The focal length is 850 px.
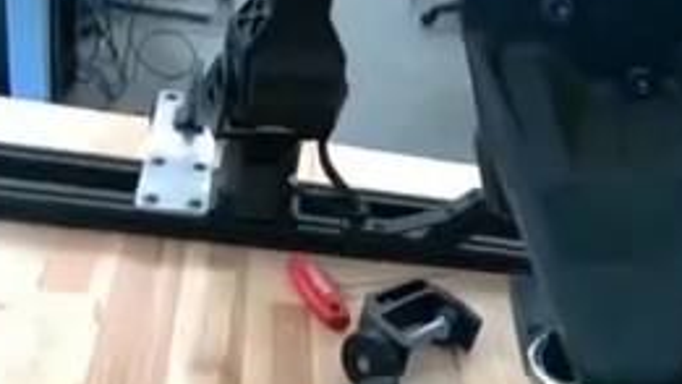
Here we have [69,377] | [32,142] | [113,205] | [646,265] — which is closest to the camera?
[646,265]

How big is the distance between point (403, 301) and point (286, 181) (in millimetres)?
132

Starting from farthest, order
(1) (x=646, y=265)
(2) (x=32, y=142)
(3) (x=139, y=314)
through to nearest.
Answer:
(2) (x=32, y=142) > (3) (x=139, y=314) > (1) (x=646, y=265)

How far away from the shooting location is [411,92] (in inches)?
119.57

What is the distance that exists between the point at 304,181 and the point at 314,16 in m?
0.186

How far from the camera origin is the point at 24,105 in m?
0.754

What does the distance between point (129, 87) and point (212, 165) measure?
80.37 inches

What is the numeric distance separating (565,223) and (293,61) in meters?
0.457

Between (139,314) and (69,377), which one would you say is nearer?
(69,377)

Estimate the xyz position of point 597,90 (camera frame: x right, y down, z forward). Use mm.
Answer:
(43, -17, 138)

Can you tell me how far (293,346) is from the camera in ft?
1.829

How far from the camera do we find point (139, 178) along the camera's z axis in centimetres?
66.8

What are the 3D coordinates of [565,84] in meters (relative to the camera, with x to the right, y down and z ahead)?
(0.037, -0.018, 0.138)

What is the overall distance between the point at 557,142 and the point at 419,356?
1.488ft

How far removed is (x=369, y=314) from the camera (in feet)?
1.790

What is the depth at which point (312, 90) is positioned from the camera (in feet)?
1.880

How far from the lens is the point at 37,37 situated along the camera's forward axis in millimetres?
2235

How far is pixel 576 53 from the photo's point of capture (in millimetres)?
140

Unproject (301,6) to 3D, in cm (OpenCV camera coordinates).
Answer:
(-2.2, -11.4, 54.6)

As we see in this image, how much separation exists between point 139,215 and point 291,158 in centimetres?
11.4

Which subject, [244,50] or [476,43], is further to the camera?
[244,50]

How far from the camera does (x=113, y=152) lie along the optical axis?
712 millimetres

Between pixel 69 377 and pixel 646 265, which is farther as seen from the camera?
pixel 69 377
